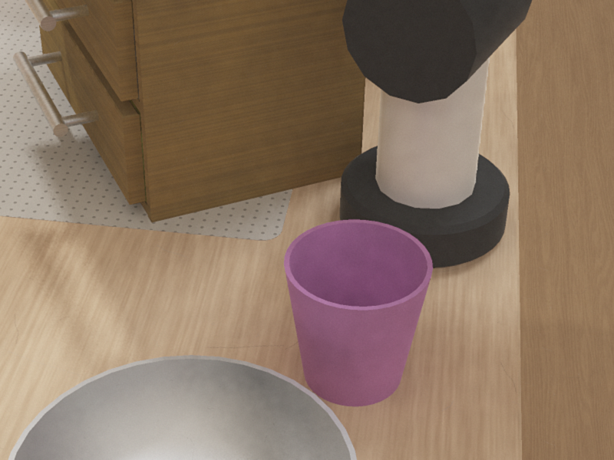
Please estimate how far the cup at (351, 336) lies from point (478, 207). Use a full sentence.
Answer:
The vector from the cup at (351, 336) to point (478, 207) has a length of 8in.
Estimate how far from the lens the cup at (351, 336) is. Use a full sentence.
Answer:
The distance between the camera and the cup at (351, 336) comes out to 27in.
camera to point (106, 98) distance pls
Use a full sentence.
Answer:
Point (106, 98) lies at roughly 34in from the camera.
